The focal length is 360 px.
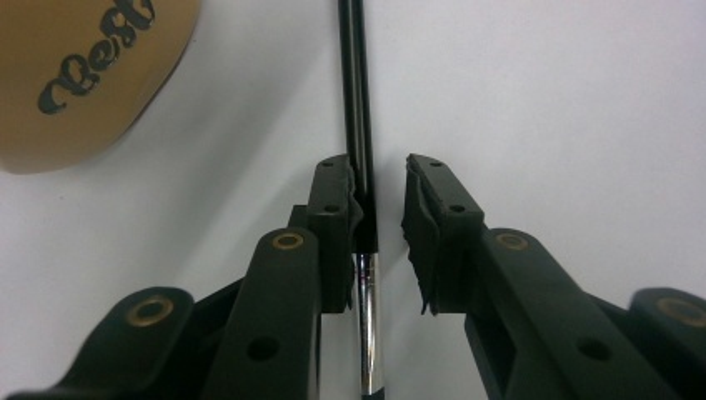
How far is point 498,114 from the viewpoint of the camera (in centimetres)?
11.2

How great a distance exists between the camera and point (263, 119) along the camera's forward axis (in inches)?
4.30

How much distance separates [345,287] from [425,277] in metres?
0.019

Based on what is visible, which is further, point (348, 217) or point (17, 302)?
point (17, 302)

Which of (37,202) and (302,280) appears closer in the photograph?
(302,280)

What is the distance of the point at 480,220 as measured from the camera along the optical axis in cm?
7.6

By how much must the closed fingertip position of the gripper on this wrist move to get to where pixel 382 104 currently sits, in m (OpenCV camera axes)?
(0.004, -0.025, 0.003)

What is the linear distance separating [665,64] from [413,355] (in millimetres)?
122

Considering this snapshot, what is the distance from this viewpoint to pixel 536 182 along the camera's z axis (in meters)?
0.113

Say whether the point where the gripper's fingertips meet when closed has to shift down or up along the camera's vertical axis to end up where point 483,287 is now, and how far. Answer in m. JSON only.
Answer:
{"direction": "down", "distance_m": 0.022}

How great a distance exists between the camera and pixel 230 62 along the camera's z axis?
4.28 inches

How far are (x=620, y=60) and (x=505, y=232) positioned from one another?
0.082 metres

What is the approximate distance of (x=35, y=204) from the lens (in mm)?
106

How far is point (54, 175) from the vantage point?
0.107 m

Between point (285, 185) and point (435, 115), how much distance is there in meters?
0.051

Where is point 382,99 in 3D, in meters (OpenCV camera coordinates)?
(0.009, -0.031, 0.111)

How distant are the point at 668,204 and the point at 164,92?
0.161 meters

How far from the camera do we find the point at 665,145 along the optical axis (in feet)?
0.375

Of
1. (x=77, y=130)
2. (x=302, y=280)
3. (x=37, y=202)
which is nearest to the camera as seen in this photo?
(x=302, y=280)

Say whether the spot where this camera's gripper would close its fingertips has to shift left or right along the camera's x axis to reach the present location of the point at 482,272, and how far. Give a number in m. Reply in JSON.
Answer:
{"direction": "right", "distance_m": 0.021}

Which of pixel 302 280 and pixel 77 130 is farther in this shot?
pixel 77 130

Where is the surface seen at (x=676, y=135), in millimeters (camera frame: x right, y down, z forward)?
(103, -21, 115)

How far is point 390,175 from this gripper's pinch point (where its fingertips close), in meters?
0.008

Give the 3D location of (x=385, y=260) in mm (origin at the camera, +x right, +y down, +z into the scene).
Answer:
(10, 18, 109)

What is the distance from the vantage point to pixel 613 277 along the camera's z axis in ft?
0.372

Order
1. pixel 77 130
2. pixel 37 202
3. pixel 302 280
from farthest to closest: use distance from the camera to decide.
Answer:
pixel 37 202 → pixel 77 130 → pixel 302 280

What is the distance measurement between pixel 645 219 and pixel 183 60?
152 mm
